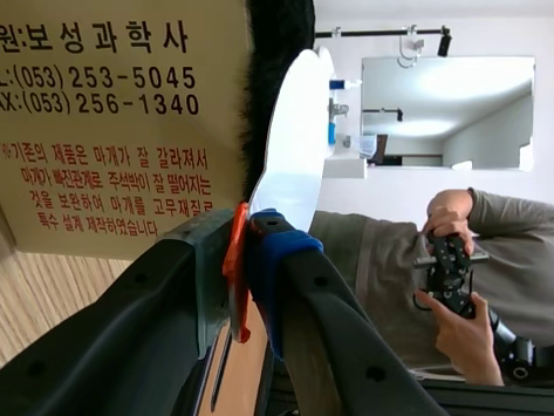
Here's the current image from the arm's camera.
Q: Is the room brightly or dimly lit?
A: Brightly lit.
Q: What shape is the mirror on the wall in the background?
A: The mirror is rectangular.
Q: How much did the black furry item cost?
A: Can't tell from the photo.
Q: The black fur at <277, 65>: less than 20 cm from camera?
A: yes
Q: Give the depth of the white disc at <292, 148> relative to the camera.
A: roughly 14.6 cm
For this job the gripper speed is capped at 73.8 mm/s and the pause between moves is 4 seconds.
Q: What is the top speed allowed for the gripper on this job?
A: The gripper speed is capped at 73.8 mm/s.
